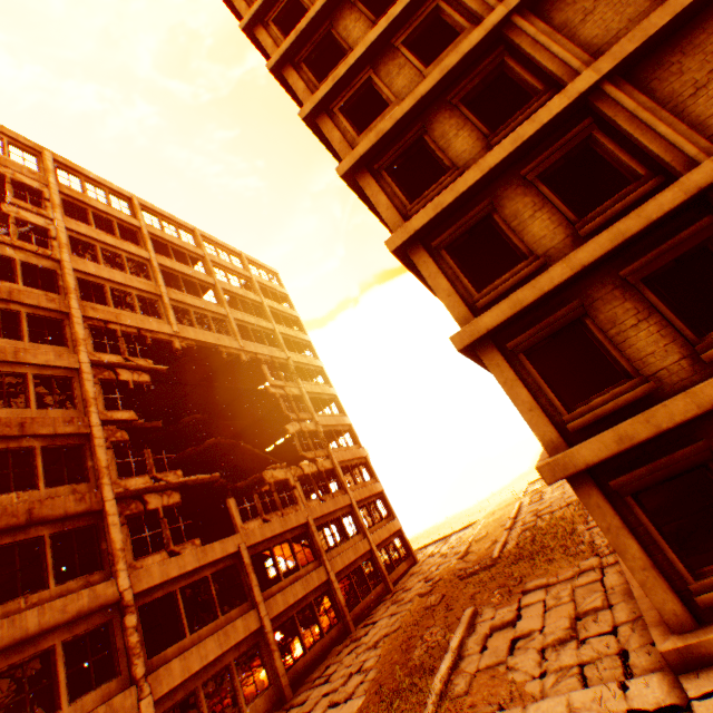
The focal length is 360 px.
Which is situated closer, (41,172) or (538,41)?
(538,41)

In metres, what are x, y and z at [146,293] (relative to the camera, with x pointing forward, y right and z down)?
(20.70, -12.20, -3.66)

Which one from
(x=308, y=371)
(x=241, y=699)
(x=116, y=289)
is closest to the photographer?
(x=241, y=699)

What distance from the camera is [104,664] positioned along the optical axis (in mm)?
17641

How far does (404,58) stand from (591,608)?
1522cm

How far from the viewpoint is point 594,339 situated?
7035 mm

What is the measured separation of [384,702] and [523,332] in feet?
31.2

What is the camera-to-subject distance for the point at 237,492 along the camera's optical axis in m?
21.3

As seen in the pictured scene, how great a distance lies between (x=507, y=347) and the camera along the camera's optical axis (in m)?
7.62

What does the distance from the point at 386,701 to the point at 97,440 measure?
1289 cm

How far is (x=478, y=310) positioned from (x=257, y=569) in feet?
91.1

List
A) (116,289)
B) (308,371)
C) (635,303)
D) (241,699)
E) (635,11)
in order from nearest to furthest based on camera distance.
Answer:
(635,303)
(635,11)
(241,699)
(116,289)
(308,371)

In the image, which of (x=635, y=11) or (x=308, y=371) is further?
(x=308, y=371)

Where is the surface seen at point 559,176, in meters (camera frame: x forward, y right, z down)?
(9.58, 5.46, -4.83)

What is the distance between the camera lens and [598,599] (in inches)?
339

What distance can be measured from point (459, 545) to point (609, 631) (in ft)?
61.9

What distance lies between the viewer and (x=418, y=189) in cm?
1203

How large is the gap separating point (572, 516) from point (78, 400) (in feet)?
68.6

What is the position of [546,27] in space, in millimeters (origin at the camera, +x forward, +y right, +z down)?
(8148, 4342, -7525)

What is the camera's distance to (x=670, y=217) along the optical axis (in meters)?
6.69

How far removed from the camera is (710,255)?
25.1 ft

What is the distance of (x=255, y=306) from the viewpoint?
105 ft

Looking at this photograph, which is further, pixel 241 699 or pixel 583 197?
pixel 241 699
